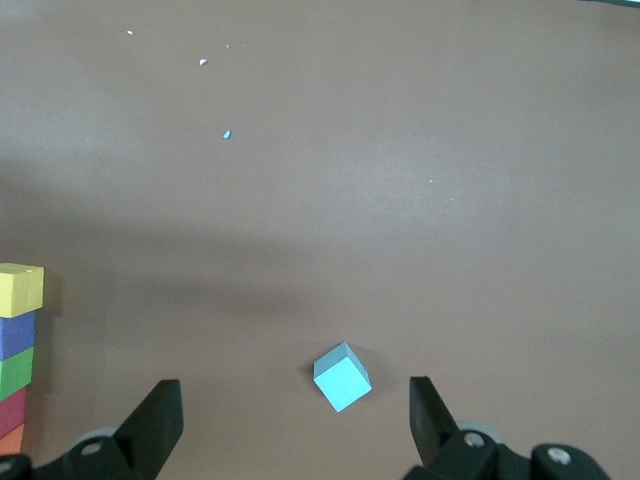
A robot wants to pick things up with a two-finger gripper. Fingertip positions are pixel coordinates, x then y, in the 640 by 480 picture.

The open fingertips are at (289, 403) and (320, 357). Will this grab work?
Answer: No

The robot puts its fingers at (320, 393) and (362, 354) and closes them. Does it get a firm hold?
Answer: Yes

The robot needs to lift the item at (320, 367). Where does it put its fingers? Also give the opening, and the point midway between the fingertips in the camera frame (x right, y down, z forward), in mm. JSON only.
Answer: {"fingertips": [[318, 390], [365, 358]], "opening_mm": 82, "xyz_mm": [28, 192, 558]}

